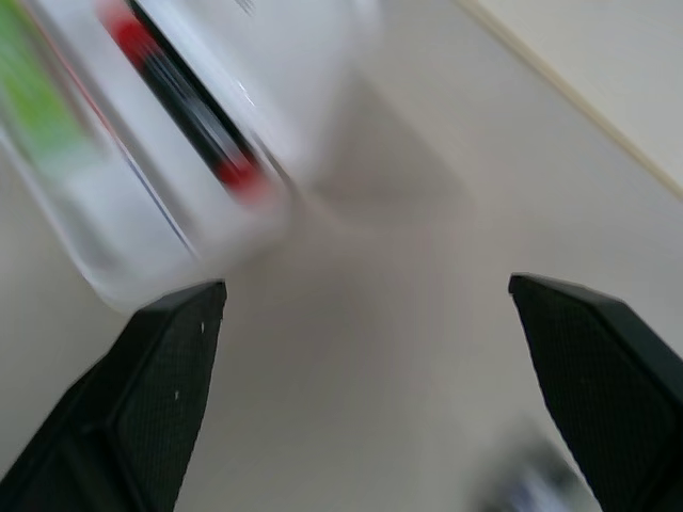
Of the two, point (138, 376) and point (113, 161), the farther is point (113, 161).
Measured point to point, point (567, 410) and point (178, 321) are 7 cm apart.
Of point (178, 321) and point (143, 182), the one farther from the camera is point (143, 182).
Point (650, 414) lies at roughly 6 cm from the camera.
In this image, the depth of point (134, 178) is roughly 18 cm.
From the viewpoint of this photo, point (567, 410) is 8 cm away.
